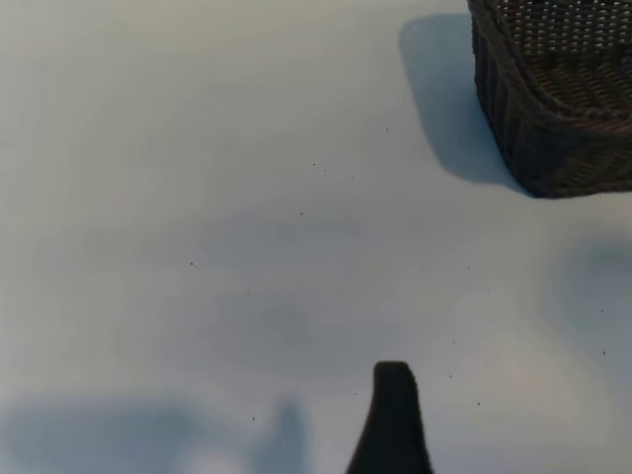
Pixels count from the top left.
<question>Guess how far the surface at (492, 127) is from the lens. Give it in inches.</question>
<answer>15.1 in.</answer>
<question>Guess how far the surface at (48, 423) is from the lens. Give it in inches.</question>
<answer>10.5 in.</answer>
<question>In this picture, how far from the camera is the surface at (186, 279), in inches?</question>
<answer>12.4 in.</answer>
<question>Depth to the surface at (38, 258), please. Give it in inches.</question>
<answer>12.5 in.</answer>
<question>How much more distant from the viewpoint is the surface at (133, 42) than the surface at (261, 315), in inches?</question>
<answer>4.9 in.</answer>
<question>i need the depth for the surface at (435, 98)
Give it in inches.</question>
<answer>16.2 in.</answer>
